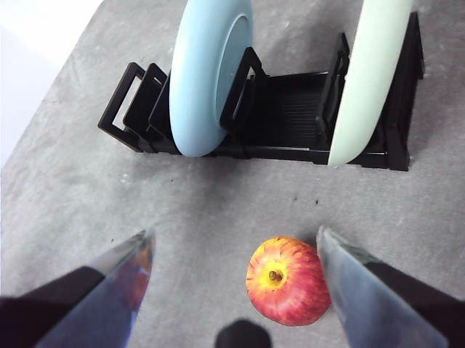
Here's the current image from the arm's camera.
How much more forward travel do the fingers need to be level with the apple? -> 9.1 cm
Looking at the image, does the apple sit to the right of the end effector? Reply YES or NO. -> YES
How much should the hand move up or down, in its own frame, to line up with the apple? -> 9.9 cm down
